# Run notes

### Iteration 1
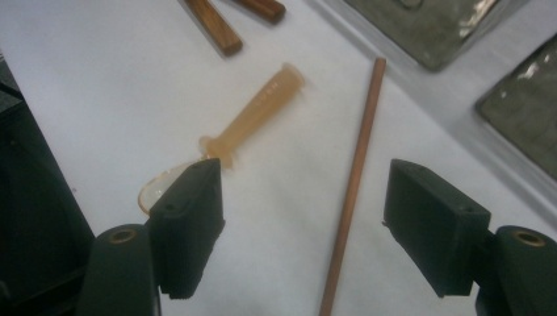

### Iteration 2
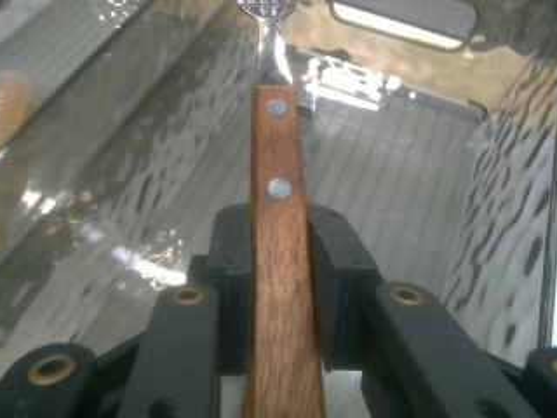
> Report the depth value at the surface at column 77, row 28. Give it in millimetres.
approximately 270 millimetres
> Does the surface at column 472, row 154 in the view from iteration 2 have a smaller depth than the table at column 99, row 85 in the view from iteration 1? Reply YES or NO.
NO
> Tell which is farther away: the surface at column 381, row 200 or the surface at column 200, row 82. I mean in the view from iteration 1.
the surface at column 200, row 82
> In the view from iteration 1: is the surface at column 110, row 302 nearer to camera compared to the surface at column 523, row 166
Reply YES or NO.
YES
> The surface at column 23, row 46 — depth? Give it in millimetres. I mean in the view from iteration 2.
approximately 257 millimetres
